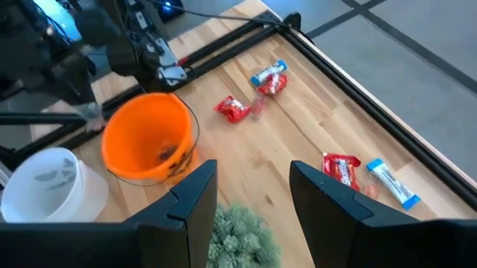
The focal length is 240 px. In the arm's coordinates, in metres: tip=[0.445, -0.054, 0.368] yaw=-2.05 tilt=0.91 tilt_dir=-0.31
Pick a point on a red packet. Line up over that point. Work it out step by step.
Red packet: pixel (231, 107)
Going straight down, the gripper lands at: (289, 248)
Offset right in the picture ~ -0.096 m
Offset up in the picture ~ 0.286 m
Picture right, in the arm's axes = (cos(yaw), sin(yaw)) = (cos(-2.05), sin(-2.05)) = (-0.461, -0.887)
Picture up, in the arm's axes = (-sin(yaw), cos(yaw)) = (0.887, -0.461)
Move = offset right * picture right + offset up * picture up = -0.096 * (-0.461, -0.887) + 0.286 * (0.887, -0.461) = (0.298, -0.047) m
Target = tip + move = (0.445, -0.054) + (0.298, -0.047) = (0.743, -0.101) m
Length of the move = sqrt(0.298**2 + (-0.047)**2) = 0.302 m
Already lined up (within 0.02 m)? 0.302 >= 0.02, so no
